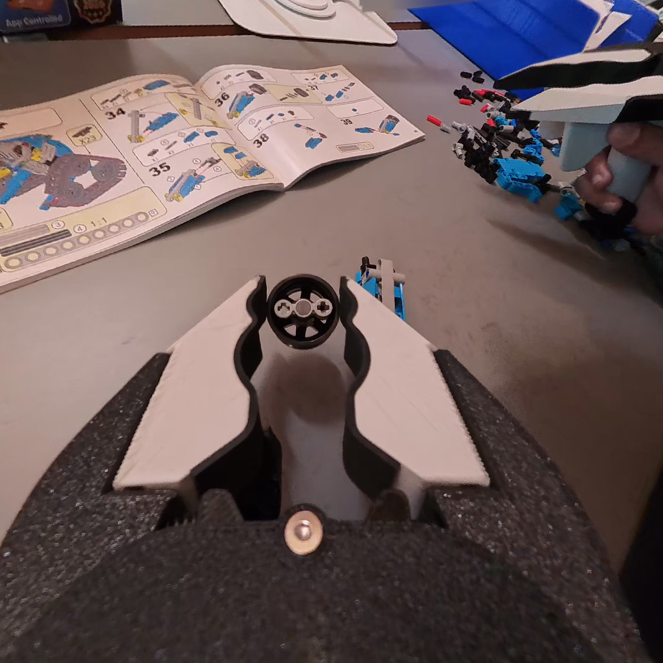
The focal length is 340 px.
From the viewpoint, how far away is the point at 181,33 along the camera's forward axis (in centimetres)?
29.4

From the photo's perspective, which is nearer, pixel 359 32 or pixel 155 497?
pixel 155 497

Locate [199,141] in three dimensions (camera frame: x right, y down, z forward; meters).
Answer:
(-0.090, -0.129, 0.215)

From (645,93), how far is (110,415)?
32.9 centimetres

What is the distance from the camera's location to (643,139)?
0.797ft

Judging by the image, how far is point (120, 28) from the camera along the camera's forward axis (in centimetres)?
26.9

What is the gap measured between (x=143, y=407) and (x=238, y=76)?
0.299m

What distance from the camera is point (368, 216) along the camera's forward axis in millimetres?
259

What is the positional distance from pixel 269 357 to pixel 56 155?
0.592 feet

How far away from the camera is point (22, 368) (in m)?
0.141

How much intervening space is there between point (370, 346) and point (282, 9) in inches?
18.70

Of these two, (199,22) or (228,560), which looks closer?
(228,560)

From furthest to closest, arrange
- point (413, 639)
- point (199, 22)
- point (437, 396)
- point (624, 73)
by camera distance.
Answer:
point (199, 22) → point (624, 73) → point (437, 396) → point (413, 639)

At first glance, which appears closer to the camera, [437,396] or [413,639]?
[413,639]

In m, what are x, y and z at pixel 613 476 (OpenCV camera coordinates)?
(0.166, 0.085, 0.221)

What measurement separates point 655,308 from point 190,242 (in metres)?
0.391

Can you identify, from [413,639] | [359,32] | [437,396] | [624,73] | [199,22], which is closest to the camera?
[413,639]

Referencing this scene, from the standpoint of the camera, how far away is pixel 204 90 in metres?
0.257

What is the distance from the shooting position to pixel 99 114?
20.7cm

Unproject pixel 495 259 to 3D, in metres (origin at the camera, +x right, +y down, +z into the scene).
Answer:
(0.131, -0.060, 0.283)

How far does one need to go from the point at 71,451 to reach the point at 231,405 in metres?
0.032

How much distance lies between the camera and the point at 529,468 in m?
0.069

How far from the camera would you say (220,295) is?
189 mm
